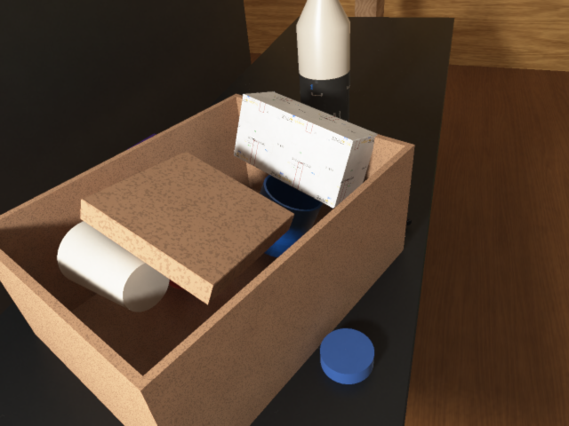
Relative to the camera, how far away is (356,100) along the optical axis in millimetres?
1051

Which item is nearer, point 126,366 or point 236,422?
point 126,366

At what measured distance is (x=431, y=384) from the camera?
1.16 m

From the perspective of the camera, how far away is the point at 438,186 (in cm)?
182.3

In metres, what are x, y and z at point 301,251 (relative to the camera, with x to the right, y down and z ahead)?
(0.016, 0.036, 0.424)

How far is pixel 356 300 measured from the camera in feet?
1.90

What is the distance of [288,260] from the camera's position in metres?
0.41

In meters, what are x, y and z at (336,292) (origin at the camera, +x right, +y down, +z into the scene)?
(0.059, 0.090, 0.519)

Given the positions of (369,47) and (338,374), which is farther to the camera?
(369,47)

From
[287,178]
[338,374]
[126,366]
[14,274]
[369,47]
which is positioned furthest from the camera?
[369,47]

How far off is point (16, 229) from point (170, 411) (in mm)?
294

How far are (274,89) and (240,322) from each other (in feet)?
2.81

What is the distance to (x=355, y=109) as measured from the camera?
1.02 metres

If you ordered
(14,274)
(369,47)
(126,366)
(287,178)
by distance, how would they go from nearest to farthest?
(126,366), (14,274), (287,178), (369,47)

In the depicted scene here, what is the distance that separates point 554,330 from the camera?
1257 mm

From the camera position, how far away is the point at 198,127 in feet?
2.18

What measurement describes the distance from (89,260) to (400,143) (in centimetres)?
36.9

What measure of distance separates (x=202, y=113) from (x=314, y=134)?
0.19 meters

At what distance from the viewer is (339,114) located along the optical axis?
809 millimetres

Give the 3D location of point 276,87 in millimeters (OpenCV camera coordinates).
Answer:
(-19, -315, 1149)

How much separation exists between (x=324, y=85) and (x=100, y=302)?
0.48 meters

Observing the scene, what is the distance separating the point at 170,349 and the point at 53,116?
2.016 feet
